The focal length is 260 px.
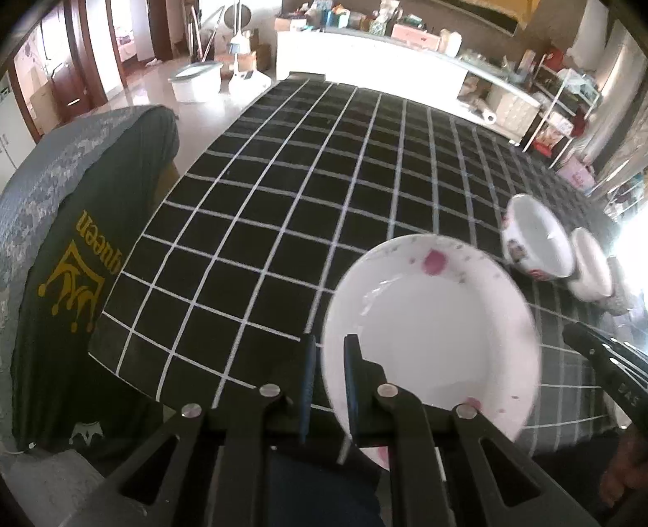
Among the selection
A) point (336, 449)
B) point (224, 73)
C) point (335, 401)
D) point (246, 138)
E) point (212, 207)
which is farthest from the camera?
point (224, 73)

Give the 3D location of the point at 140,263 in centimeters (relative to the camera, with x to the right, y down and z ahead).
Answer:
(-18.7, -0.2, 21.3)

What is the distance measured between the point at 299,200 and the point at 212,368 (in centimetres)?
18.5

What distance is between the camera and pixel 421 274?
209 mm

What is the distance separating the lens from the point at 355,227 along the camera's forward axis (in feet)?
0.834

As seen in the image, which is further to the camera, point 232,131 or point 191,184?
point 232,131

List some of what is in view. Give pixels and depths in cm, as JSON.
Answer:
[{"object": "white plate", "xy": [430, 328], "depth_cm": 19.8}, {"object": "black checked table", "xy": [326, 181], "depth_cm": 28.3}]

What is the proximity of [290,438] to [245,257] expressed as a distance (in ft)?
0.608

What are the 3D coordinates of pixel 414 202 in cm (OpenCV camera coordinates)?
(10.6, -7.2, 28.2)

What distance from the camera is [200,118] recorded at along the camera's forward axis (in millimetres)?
1110

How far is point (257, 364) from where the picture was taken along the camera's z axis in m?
0.182

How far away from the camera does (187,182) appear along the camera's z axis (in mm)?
269

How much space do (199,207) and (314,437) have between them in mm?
247

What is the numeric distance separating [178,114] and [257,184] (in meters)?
1.414

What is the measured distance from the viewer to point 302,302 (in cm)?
21.2

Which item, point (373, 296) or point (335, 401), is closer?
point (335, 401)

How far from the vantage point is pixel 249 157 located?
0.975ft

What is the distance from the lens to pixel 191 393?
163 millimetres
